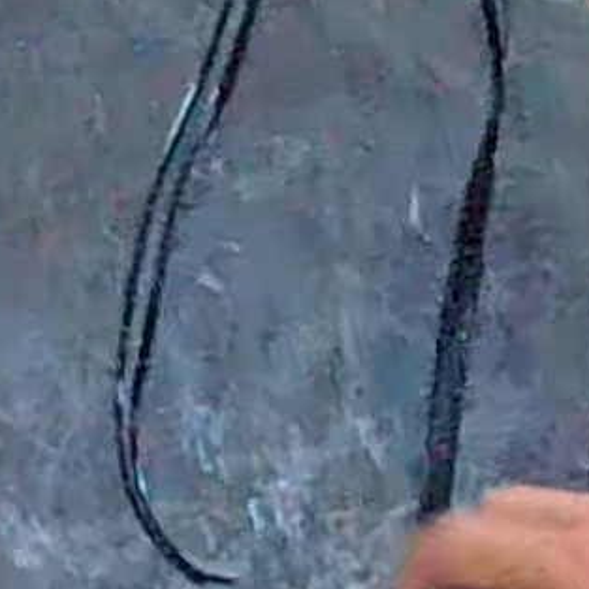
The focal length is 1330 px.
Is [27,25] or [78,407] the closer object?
[78,407]

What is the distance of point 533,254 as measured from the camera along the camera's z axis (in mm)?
670

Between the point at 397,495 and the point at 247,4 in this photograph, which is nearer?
the point at 397,495

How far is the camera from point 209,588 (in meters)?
0.583

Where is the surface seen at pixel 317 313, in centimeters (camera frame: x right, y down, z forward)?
(1.1, 0.9, 65.3)

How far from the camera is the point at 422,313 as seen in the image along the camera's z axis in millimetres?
656

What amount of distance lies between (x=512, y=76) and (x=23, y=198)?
265mm

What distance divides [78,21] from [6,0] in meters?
0.042

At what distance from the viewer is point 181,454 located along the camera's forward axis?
613 mm

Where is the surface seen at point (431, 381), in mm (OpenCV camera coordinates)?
(65, 41, 641)

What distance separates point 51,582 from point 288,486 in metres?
0.115

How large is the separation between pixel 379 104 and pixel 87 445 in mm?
237

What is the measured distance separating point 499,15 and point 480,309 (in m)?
0.174

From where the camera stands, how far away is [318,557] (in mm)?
595

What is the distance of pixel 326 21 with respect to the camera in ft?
2.352

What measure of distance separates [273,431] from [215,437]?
2.7 centimetres

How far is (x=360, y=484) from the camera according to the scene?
0.616m

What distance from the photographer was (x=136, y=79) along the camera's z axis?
0.689m

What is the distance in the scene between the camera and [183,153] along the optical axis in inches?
26.47

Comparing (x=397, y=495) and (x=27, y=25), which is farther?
(x=27, y=25)

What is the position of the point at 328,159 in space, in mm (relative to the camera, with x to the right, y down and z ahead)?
(17, -70, 685)
